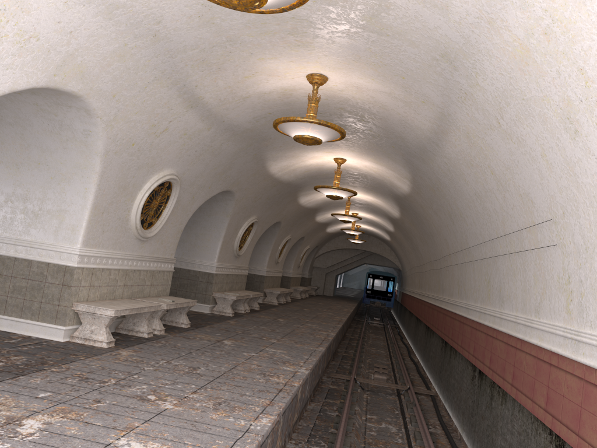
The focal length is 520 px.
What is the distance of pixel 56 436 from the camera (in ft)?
11.7

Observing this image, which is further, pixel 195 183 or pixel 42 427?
pixel 195 183

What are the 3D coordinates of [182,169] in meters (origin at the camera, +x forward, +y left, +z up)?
(8.68, 1.95, 0.92)

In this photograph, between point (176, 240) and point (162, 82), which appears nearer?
point (162, 82)

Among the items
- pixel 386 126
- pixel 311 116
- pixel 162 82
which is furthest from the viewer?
pixel 386 126

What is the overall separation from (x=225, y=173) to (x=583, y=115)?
296 inches

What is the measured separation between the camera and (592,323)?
4067mm

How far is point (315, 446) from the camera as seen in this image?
7206 mm

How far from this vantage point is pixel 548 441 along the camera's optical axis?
16.2ft

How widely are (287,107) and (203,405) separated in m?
5.10

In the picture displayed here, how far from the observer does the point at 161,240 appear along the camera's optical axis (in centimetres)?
927

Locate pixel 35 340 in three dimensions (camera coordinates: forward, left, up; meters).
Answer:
(6.53, 3.31, -1.47)

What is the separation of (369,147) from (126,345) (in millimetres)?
5807

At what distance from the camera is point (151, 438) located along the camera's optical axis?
3.77 m

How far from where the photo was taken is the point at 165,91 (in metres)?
6.50

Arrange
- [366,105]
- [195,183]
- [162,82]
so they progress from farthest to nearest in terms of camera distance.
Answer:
[195,183] > [366,105] > [162,82]

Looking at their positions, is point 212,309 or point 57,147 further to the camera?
point 212,309

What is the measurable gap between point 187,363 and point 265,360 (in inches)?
55.1

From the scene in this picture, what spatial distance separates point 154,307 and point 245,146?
3453 millimetres

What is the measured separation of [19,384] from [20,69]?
2821 millimetres

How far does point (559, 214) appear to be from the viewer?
4628 mm

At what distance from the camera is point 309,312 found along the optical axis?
1749 centimetres

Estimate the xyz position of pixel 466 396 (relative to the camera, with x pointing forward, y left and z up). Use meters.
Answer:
(8.95, -2.91, -2.98)
